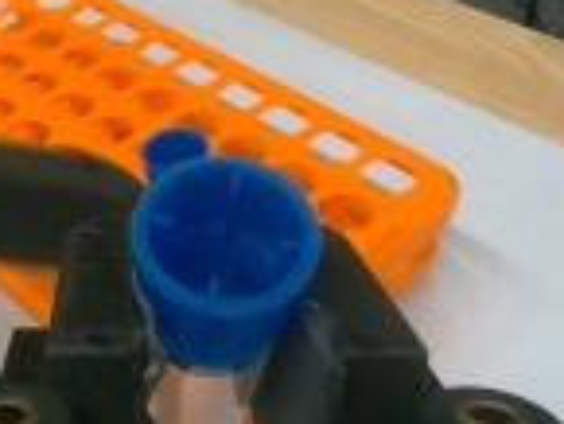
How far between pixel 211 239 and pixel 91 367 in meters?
0.02

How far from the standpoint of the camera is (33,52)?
0.34 metres

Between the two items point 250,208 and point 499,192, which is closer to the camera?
point 250,208

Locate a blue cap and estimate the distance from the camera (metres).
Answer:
(223, 254), 0.092 metres

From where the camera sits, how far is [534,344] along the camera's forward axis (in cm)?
30.5

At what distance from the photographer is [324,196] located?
0.937ft

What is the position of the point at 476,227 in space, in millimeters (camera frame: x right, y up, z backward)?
(72, -6, -344)

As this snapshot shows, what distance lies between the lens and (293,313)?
0.273 ft

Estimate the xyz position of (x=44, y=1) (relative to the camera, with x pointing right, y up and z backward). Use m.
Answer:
(-0.109, 0.097, -0.380)

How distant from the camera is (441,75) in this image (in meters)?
0.45

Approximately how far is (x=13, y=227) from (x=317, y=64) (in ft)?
0.94

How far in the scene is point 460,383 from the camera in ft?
0.96

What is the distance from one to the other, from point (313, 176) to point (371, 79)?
0.425ft

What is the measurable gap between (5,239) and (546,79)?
349 mm

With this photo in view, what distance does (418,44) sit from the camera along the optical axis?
0.47 metres

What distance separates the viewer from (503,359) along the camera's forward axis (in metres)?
0.30
